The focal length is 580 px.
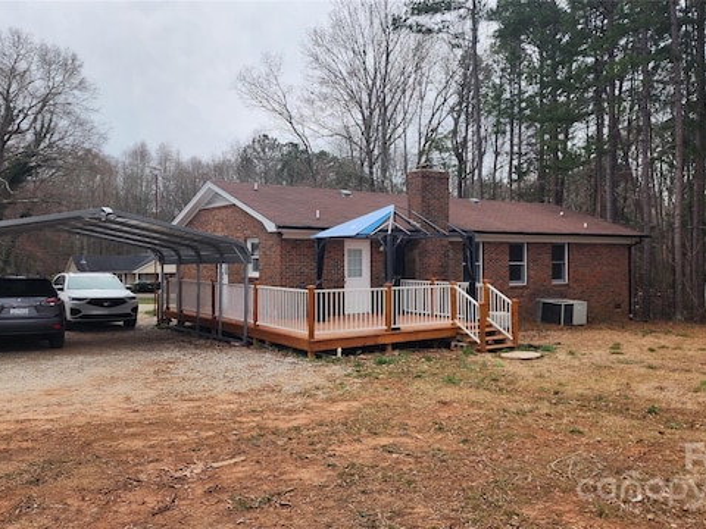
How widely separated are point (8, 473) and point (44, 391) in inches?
142

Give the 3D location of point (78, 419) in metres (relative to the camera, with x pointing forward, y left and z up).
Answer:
(6.39, 2.98, -1.69)

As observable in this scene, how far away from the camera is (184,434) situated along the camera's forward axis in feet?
19.0

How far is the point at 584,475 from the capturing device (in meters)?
4.51

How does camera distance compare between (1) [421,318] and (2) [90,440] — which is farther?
(1) [421,318]

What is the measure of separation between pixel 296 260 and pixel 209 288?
235cm

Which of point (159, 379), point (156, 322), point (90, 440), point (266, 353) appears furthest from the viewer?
point (156, 322)

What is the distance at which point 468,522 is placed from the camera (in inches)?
144

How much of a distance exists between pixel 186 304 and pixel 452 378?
28.7ft

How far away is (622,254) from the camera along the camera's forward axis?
61.7ft

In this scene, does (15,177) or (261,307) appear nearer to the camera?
(261,307)

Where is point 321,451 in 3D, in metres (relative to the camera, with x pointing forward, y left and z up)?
(5.18, 0.28, -1.67)

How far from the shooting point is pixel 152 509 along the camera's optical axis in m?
3.94

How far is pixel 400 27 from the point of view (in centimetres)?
2721

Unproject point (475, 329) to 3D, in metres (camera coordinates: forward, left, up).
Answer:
(11.75, -2.50, -1.33)

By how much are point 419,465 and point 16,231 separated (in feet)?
30.7

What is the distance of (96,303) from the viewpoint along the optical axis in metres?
15.2

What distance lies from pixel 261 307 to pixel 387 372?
12.5ft

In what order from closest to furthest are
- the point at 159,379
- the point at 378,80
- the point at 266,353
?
the point at 159,379, the point at 266,353, the point at 378,80

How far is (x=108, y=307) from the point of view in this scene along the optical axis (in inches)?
605

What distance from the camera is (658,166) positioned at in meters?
27.4

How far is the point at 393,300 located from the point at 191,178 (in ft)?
129

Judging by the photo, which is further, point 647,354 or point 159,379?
point 647,354
